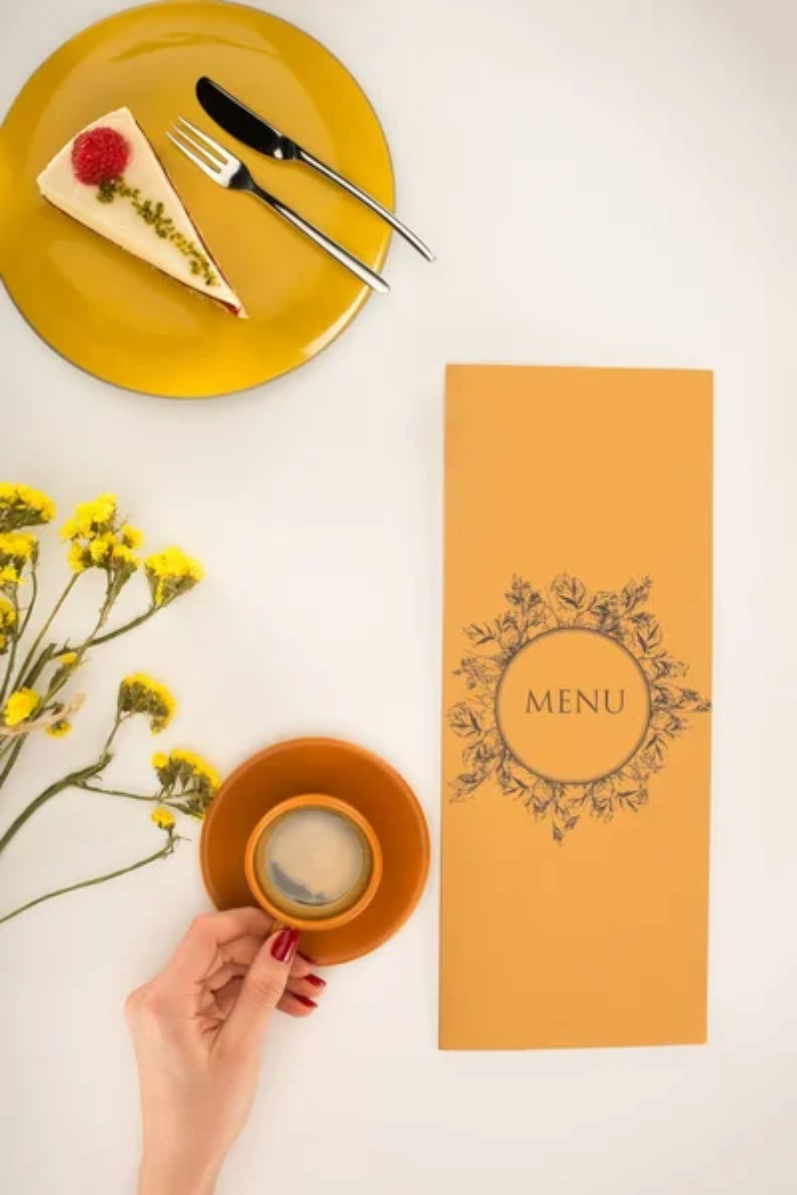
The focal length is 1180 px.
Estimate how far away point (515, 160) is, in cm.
63.7
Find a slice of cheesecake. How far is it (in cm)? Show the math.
Pixel: (134, 204)
Endpoints: (72, 140), (246, 317)
Span in pixels = √((246 − 72)² + (317 − 140)²) = 248 px
Real span ≈ 12.6 cm
Depth = focal length × real span / span in pixels = 1180 × 12.6 / 248 = 60.0 cm
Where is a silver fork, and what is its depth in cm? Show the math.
Pixel: (244, 182)
Endpoints: (174, 128), (389, 289)
Span in pixels = √((389 − 174)² + (289 − 128)²) = 269 px
Real span ≈ 13.9 cm
Depth = focal length × real span / span in pixels = 1180 × 13.9 / 269 = 61.0 cm
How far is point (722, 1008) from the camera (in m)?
0.656
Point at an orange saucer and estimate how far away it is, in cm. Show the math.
Pixel: (331, 781)
Endpoints: (224, 785), (425, 883)
Span in pixels = √((425 − 224)² + (883 − 785)²) = 224 px
Real span ≈ 11.9 cm
Depth = focal length × real span / span in pixels = 1180 × 11.9 / 224 = 62.7 cm
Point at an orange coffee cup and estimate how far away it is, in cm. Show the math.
Pixel: (295, 903)
Endpoints: (256, 827), (365, 907)
Span in pixels = √((365 − 256)² + (907 − 827)²) = 135 px
Real span ≈ 7.1 cm
Depth = focal length × real span / span in pixels = 1180 × 7.1 / 135 = 62.1 cm
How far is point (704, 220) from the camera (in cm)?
64.6
